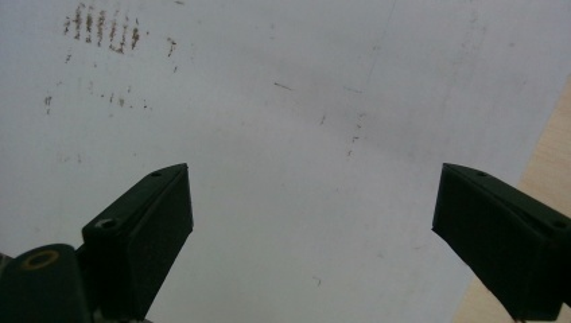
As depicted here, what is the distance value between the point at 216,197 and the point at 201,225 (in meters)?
0.029

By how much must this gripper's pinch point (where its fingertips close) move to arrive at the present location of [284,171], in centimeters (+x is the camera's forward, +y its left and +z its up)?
(11.9, 0.9, -0.2)

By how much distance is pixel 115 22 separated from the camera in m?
0.242

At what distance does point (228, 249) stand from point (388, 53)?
0.199 m

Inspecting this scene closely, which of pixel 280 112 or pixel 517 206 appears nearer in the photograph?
pixel 517 206

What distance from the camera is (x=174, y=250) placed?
86mm

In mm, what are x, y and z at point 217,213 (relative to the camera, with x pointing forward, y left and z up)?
(245, 56, -44)

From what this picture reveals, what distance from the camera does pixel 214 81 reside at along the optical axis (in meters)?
0.233

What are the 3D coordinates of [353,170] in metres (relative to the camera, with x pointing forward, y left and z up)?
(0.222, -0.052, -0.007)

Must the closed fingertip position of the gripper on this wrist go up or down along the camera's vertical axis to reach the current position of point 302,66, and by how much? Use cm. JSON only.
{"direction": "up", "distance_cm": 7.8}

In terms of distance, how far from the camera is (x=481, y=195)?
77 mm

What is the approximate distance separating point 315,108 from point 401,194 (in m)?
0.091

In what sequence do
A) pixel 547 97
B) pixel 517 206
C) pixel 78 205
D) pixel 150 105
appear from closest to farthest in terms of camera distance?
pixel 517 206, pixel 547 97, pixel 150 105, pixel 78 205

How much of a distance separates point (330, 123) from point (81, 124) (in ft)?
0.716

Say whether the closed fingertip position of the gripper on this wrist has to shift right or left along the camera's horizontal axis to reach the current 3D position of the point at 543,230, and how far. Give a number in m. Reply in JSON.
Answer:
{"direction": "right", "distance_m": 0.047}

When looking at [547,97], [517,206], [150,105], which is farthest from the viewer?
[150,105]

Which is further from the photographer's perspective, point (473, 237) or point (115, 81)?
point (115, 81)

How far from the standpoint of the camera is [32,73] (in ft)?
0.857

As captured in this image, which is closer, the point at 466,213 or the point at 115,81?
the point at 466,213

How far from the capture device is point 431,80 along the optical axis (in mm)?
207

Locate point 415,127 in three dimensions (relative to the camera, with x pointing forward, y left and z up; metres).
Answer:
(0.212, -0.095, 0.025)

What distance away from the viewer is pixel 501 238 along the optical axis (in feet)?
0.233

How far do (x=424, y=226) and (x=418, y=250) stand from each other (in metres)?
0.020

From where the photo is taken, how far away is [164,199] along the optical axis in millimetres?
78

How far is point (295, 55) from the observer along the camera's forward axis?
0.220 m

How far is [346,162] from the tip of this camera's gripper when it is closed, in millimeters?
117

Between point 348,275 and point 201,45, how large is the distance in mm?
217
